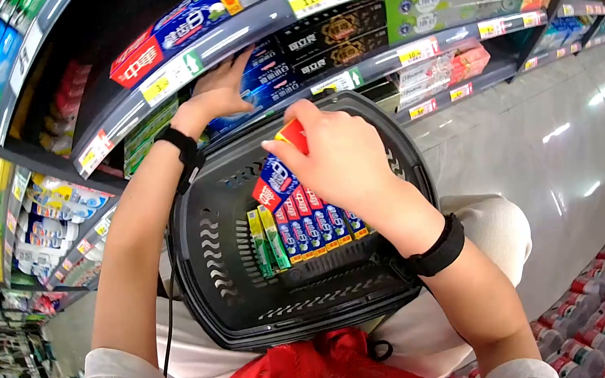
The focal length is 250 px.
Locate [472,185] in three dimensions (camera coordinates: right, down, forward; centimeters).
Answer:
(52.2, -1.3, 64.9)

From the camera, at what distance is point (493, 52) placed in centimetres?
57.4

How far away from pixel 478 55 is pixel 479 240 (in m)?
0.625

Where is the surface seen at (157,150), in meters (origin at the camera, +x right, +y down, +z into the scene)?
(-0.172, -0.045, 0.259)

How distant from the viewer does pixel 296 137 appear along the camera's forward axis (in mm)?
221

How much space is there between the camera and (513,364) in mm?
120

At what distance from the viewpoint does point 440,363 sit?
250 mm

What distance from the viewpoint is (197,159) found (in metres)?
0.344

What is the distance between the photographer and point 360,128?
0.207m

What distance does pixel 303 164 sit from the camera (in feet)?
0.702

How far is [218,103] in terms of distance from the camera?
330mm

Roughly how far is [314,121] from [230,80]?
221 mm

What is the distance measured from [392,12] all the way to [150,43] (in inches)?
14.46

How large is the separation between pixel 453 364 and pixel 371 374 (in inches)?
4.92

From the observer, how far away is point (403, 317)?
301 mm

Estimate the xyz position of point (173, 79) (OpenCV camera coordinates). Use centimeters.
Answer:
(-17.5, -14.3, 27.9)
